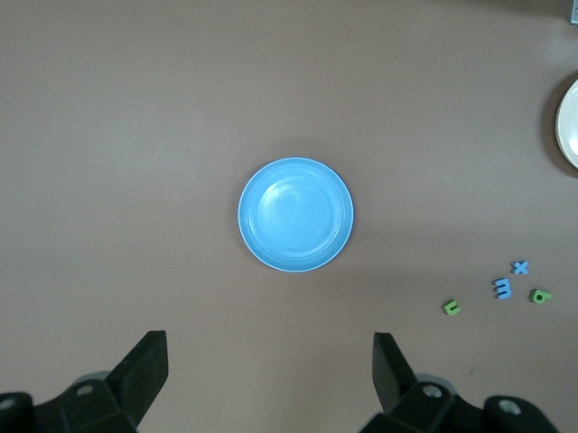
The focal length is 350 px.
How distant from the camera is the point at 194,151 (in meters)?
0.615

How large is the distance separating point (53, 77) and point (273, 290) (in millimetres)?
533

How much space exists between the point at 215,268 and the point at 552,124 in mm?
664

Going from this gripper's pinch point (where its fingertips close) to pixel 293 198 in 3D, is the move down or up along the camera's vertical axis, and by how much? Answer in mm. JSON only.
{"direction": "up", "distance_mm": 102}

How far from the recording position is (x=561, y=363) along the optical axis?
67.1cm

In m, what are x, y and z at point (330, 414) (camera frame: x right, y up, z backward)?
(0.075, -0.372, -0.666)

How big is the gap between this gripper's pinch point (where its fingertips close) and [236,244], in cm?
47.6

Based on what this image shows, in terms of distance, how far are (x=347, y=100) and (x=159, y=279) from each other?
1.524 feet

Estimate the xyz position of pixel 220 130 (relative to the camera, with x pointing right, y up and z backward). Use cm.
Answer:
(-12.5, 15.8, -61.4)

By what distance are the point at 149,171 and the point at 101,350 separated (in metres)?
0.343

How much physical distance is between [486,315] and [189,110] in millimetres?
663

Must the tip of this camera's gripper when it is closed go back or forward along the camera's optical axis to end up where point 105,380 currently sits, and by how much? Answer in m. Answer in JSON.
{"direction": "back", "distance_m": 0.049}

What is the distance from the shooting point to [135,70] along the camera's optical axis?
0.601 m

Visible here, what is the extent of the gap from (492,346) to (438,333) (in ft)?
0.363

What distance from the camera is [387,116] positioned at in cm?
62.0

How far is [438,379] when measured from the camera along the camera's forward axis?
66.5cm

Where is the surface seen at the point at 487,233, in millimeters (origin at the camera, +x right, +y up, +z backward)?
(361, -24, -643)

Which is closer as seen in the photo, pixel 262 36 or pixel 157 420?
pixel 262 36

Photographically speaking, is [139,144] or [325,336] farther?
[325,336]

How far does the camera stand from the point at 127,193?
2.030ft

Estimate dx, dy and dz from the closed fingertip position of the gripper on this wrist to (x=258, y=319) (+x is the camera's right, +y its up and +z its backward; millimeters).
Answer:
(-51, -121, -481)

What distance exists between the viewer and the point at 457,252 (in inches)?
25.38

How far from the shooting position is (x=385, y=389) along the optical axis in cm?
13.4

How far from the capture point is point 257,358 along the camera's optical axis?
2.139 ft
